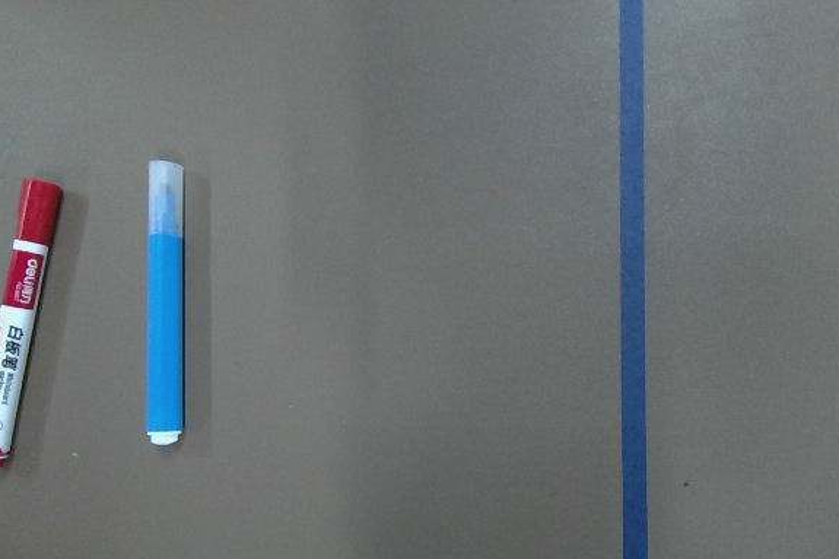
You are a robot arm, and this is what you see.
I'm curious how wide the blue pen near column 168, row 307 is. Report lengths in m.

0.016 meters.

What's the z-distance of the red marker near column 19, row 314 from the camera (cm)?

33.2 centimeters.

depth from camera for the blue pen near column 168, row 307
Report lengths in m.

0.319 meters.

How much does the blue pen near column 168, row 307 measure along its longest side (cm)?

13.5 centimeters.

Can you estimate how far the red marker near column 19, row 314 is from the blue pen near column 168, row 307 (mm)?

81 millimeters.

